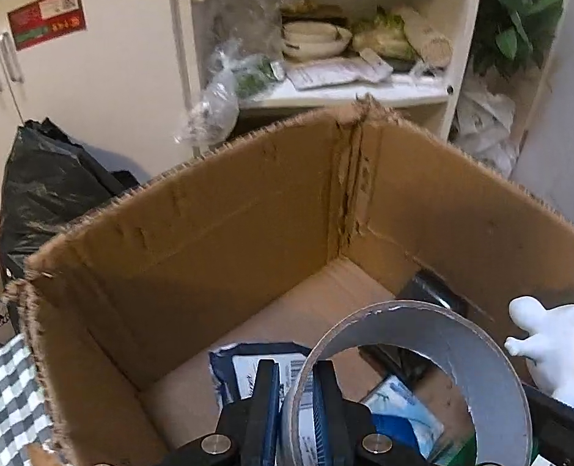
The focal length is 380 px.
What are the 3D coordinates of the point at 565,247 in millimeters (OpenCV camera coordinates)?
(145, 3, 158)

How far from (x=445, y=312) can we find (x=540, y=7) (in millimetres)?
732

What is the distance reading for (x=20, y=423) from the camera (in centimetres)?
17.3

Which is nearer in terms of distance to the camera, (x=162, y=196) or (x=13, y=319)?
(x=162, y=196)

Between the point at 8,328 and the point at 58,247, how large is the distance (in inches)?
33.21

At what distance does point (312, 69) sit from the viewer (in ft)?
2.23

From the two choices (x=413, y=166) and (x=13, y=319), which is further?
(x=13, y=319)

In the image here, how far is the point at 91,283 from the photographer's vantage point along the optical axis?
165mm

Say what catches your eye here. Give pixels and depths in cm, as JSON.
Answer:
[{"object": "tape roll", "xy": [405, 396], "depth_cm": 20.9}]

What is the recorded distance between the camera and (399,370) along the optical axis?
0.753 ft

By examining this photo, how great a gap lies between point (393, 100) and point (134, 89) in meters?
0.45

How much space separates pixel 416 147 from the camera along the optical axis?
0.21 m

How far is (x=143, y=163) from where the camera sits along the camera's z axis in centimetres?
66.8

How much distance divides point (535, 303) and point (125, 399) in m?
0.21

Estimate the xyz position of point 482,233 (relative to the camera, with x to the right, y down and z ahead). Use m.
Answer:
(0.115, -0.002, 0.202)

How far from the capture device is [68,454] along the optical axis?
0.277ft

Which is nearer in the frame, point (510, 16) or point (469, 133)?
point (510, 16)

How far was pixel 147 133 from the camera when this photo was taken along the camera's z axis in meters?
0.62
